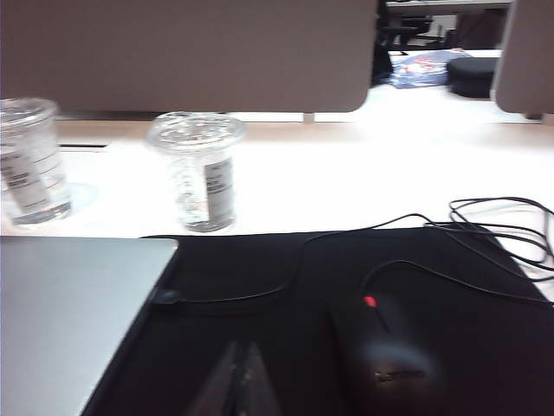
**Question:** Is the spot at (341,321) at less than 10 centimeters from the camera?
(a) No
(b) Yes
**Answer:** a

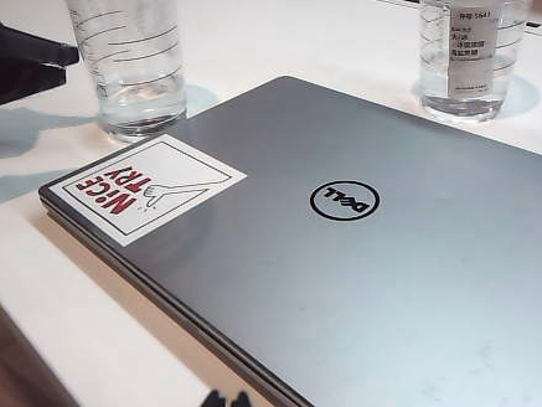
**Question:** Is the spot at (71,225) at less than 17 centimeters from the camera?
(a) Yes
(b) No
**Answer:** b

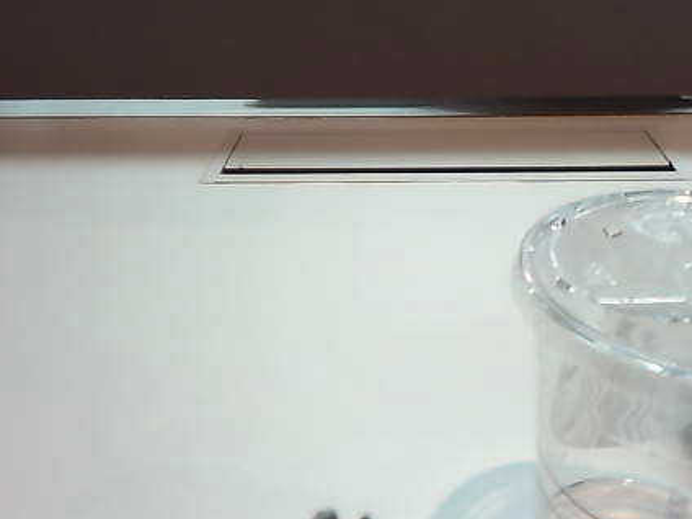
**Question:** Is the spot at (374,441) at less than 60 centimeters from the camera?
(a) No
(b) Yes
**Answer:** b

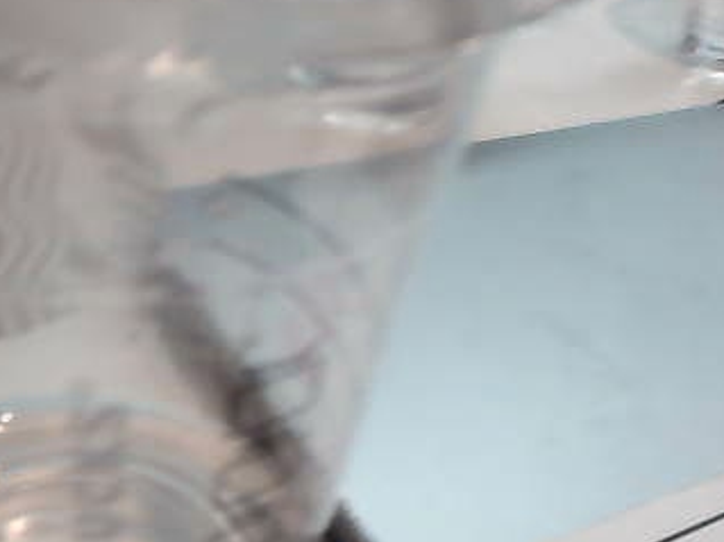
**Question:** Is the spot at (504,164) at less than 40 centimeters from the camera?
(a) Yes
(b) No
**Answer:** a

